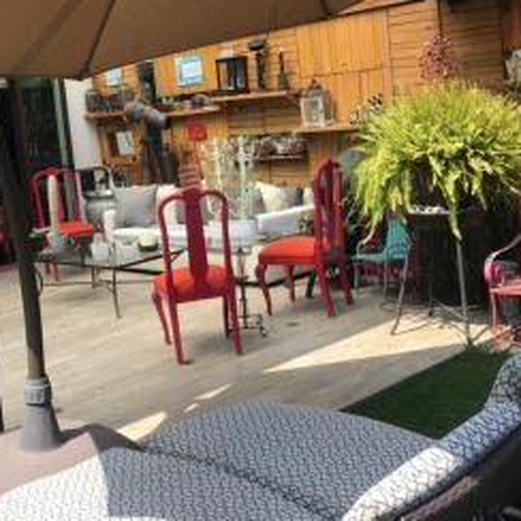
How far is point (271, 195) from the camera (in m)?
9.008
